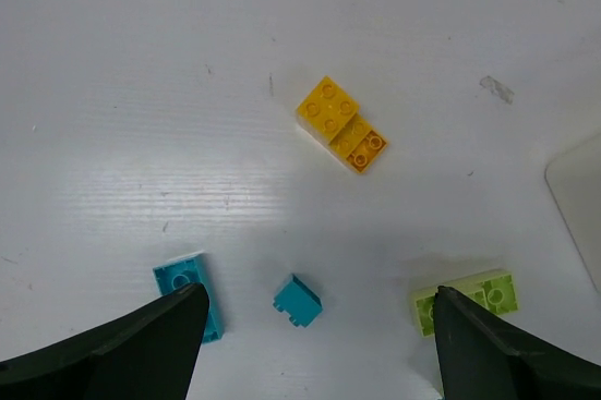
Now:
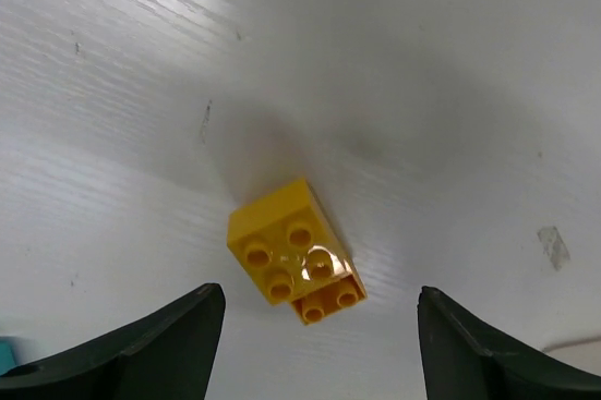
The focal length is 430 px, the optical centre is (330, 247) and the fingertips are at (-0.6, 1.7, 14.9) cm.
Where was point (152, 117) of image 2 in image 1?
[246, 91]
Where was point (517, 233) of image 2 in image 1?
[467, 88]
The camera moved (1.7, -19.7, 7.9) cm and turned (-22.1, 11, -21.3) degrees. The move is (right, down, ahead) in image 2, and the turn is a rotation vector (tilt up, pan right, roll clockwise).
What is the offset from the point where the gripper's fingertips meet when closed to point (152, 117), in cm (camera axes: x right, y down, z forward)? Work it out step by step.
In image 1: (246, 91)
Lens distortion: small
Without the rotation = (246, 91) rotated by (22.1, -11, 21.3) degrees = (243, -202)
Disparity in y = -202 − 117 = -319 px
Pixels from centre = -202 − 247 = -449 px
Depth = (focal length × move down − pixels from centre × move ahead) ÷ disparity = (430 × (-19.7) − (-449) × 7.9) ÷ (-319) = (-8471 − (-3547.1)) ÷ (-319) = -4923.9 ÷ (-319) = 15.4 cm
Right of the camera = (x − centre x) × depth ÷ focal length = (152 − 330) × 15.4 ÷ 430 = -6.4 cm
Down from the camera = (y − centre y) × depth ÷ focal length = (117 − 247) × 15.4 ÷ 430 = -4.7 cm
Offset = (right, down, depth) − fingertips = (-6.4, -4.7, 15.4) − (-0.6, 1.7, 14.9) = (-5.8, -6.4, 0.5) cm
If I closed now, would that point be between the fingertips? no
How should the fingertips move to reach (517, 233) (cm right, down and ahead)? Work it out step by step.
In image 1: (467, 88)
Lens distortion: small
Without the rotation = (467, 88) rotated by (22.1, -11, 21.3) degrees = (490, -59)
Disparity in y = -59 − 233 = -292 px
Pixels from centre = -59 − 247 = -306 px
Depth = (focal length × move down − pixels from centre × move ahead) ÷ disparity = (430 × (-19.7) − (-306) × 7.9) ÷ (-292) = (-8471 − (-2417.4)) ÷ (-292) = -6053.6 ÷ (-292) = 20.7 cm
Right of the camera = (x − centre x) × depth ÷ focal length = (517 − 330) × 20.7 ÷ 430 = 9.0 cm
Down from the camera = (y − centre y) × depth ÷ focal length = (233 − 247) × 20.7 ÷ 430 = -0.7 cm
Offset = (right, down, depth) − fingertips = (9.0, -0.7, 20.7) − (-0.6, 1.7, 14.9) = (9.6, -2.4, 5.8) cm
If I closed now, would that point be between the fingertips? no
